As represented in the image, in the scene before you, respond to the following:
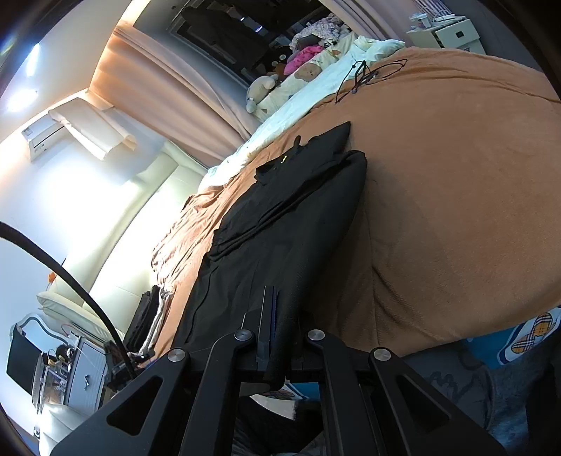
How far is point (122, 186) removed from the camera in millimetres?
1309

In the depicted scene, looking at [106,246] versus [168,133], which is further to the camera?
[168,133]

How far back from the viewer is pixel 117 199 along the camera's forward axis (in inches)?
48.34

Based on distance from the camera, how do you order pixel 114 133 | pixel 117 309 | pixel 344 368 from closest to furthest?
pixel 344 368 < pixel 117 309 < pixel 114 133

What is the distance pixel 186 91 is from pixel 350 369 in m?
1.811

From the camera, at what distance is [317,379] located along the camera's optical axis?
0.222 feet

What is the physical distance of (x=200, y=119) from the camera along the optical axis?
1.518 m

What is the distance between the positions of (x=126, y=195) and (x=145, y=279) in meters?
0.653

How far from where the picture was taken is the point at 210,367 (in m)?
0.062

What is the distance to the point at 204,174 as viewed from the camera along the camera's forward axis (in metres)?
1.853

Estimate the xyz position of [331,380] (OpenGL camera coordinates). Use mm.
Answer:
(17, -45, -57)

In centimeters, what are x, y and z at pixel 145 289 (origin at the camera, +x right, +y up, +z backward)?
(-71.7, -29.5, -104.2)

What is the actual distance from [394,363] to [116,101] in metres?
2.308

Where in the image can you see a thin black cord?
(364, 75)

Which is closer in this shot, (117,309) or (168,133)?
(117,309)

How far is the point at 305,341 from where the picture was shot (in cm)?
8.0

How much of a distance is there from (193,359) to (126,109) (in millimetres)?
2206

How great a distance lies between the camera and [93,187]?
1.145 metres
